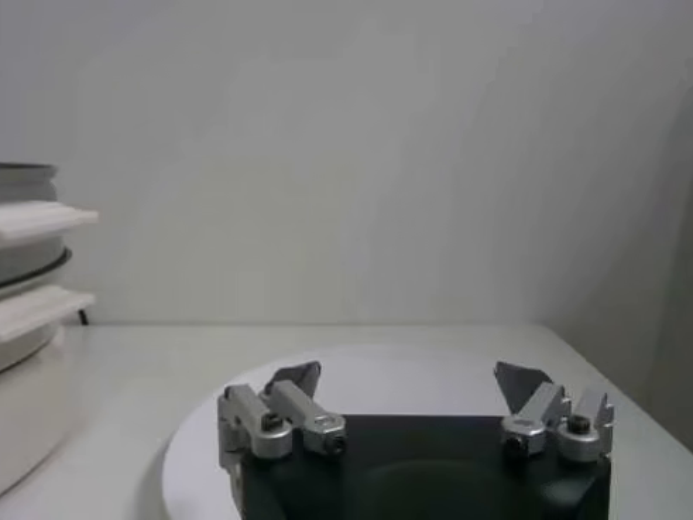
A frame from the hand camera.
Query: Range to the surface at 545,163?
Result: Somewhere near 24.0 inches.
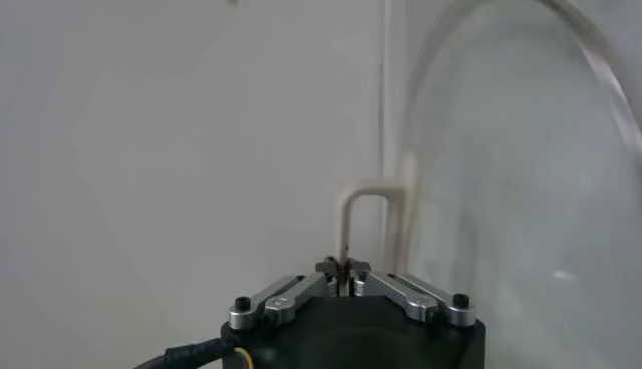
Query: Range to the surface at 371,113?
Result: Somewhere near 23.1 inches.
